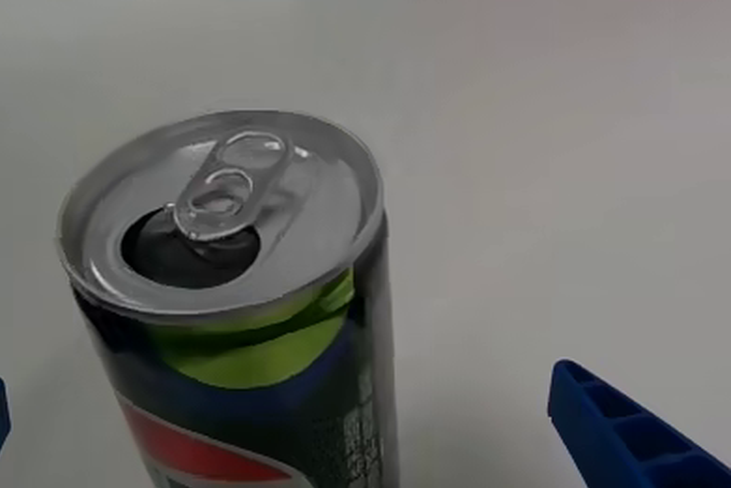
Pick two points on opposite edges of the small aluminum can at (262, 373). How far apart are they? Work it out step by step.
True span ~ 4.5 cm
Edge pixels: (127, 418), (390, 331)
Span in pixels = sqrt((390 - 127)**2 + (418 - 331)**2) = 277 px
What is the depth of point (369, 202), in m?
0.11
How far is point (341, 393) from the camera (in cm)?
11.2
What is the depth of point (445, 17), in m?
0.39
